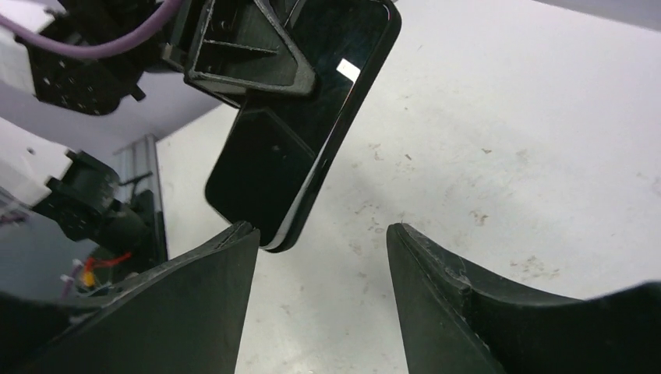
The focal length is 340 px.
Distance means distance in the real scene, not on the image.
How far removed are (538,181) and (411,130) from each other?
0.170 metres

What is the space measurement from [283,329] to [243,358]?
0.159 feet

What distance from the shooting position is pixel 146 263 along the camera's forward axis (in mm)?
461

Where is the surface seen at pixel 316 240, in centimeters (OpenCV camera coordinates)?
(-1.3, 6.4, 40.2)

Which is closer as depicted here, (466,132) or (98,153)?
(466,132)

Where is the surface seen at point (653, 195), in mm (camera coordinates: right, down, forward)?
(298, 9, 306)

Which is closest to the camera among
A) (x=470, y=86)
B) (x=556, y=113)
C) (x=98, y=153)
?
(x=556, y=113)

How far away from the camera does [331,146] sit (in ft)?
0.576

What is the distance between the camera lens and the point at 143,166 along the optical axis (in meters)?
0.636

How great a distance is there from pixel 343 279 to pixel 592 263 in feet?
0.738

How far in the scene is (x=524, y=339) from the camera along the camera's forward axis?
50 mm

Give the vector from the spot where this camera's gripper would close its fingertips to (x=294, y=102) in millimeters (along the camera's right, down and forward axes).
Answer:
(-16, -65, 39)

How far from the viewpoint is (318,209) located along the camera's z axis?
431mm

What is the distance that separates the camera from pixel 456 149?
41.8 centimetres

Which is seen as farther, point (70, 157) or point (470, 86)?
point (470, 86)

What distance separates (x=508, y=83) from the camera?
1.504 feet

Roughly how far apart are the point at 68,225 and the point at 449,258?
47.4 centimetres

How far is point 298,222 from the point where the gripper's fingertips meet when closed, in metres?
0.033

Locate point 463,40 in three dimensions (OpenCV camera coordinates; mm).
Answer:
(223, -240, 554)

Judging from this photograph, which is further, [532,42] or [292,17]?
[532,42]

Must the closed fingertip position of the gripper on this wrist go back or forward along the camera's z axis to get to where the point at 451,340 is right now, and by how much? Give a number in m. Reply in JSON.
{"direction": "back", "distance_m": 0.073}

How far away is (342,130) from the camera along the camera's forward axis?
0.176 m

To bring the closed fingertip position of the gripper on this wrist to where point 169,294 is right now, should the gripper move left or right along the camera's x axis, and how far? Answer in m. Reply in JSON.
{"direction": "left", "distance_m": 0.031}

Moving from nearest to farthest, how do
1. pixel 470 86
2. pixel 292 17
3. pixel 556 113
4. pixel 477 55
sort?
1. pixel 292 17
2. pixel 556 113
3. pixel 470 86
4. pixel 477 55

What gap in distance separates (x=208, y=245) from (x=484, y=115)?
421 millimetres

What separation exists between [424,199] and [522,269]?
0.401ft

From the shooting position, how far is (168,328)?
0.222 ft
